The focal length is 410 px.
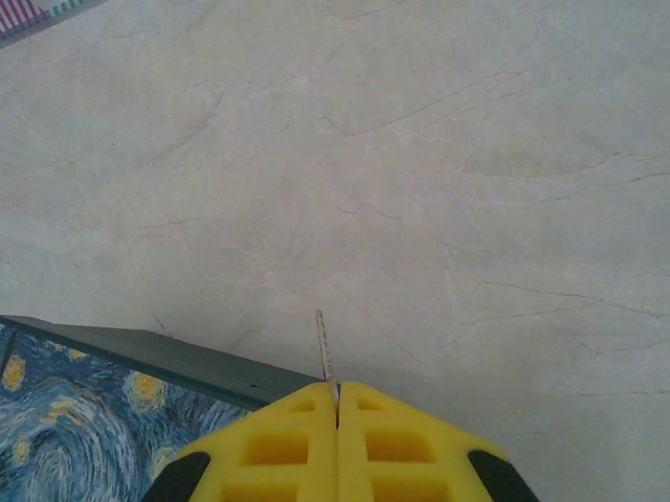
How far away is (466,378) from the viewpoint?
154mm

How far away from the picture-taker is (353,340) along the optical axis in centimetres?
17.6

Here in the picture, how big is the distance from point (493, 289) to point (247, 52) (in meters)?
0.196

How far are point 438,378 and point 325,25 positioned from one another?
0.190m

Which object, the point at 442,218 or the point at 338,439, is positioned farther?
the point at 442,218

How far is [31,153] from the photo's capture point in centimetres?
33.0

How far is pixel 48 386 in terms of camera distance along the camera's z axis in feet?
0.513

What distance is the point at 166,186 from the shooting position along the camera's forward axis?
25.0 cm

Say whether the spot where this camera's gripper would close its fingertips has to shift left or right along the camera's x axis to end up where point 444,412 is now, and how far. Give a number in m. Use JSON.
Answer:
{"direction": "right", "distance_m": 0.042}

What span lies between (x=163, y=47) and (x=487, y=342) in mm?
280

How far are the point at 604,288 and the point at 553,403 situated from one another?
0.043 metres

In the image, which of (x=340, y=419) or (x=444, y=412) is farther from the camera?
(x=444, y=412)

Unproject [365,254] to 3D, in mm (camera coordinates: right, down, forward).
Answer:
(16, 1, 183)

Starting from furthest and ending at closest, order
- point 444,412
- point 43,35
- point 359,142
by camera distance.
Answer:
point 43,35
point 359,142
point 444,412

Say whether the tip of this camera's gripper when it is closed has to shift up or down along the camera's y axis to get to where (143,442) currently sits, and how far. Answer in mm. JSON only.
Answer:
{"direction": "down", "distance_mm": 28}

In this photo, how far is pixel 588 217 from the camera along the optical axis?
0.485ft

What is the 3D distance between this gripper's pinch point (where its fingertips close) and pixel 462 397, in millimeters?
79

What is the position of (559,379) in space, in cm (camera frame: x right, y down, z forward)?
(7.9, 4.4, 14.1)

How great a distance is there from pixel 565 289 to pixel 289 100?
16.2cm

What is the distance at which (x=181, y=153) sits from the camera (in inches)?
9.87

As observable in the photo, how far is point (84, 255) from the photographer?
270 millimetres

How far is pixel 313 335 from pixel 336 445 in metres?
0.119

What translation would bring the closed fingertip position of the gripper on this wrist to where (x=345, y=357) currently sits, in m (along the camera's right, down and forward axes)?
(0.005, 0.010, 0.083)

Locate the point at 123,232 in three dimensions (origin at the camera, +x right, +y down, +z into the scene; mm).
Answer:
(-131, -12, 259)

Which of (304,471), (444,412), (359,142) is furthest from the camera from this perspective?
(359,142)

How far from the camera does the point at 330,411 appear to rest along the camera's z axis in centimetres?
7.8
